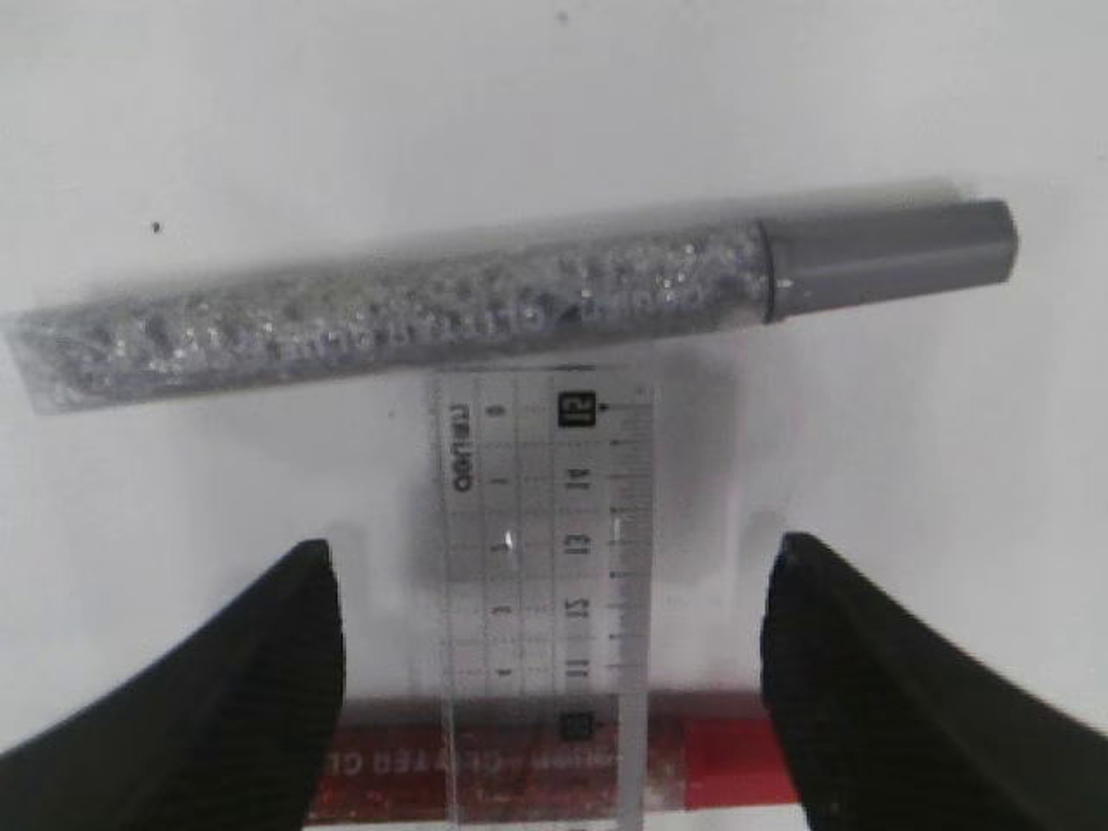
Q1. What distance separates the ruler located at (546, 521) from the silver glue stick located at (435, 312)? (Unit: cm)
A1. 3.2

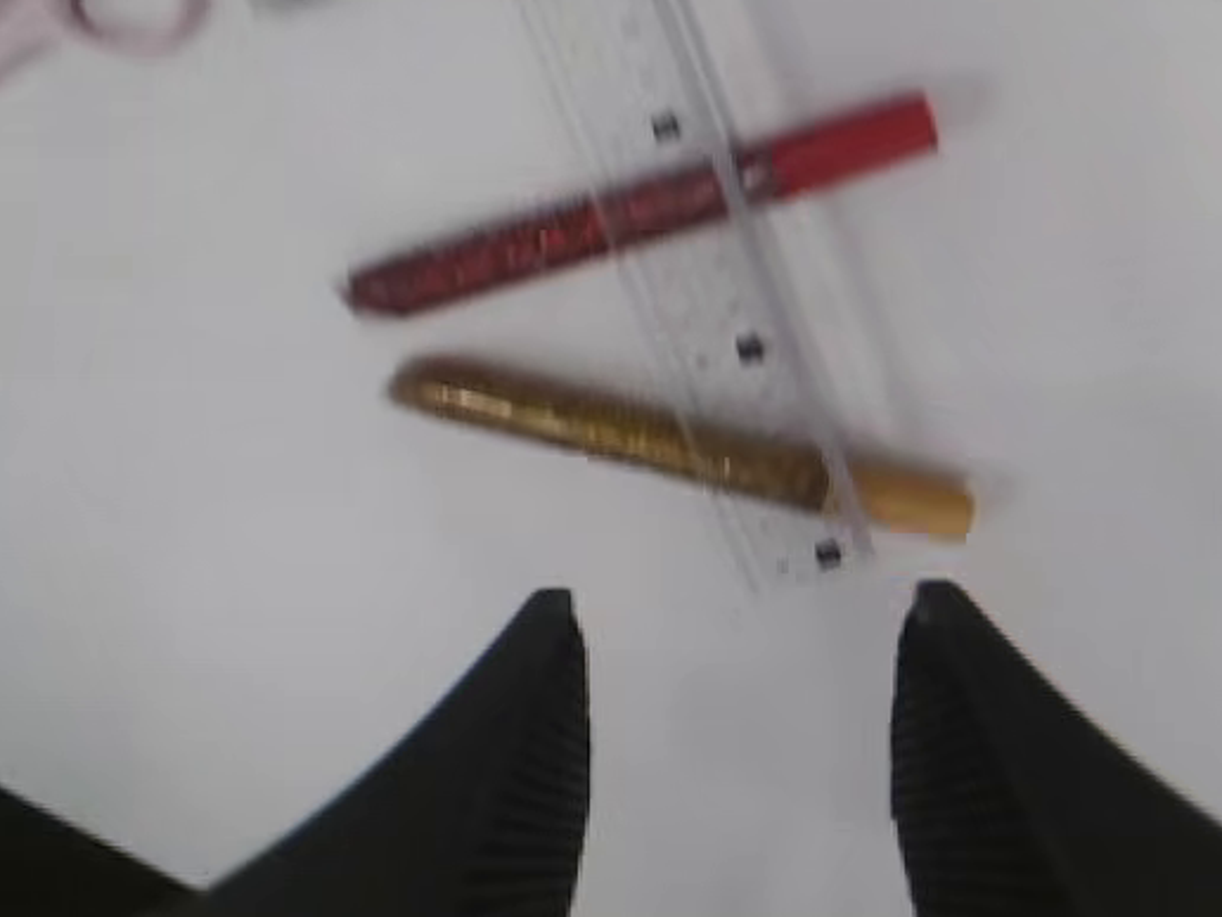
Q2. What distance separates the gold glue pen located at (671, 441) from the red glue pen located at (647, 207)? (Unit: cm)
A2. 5.1

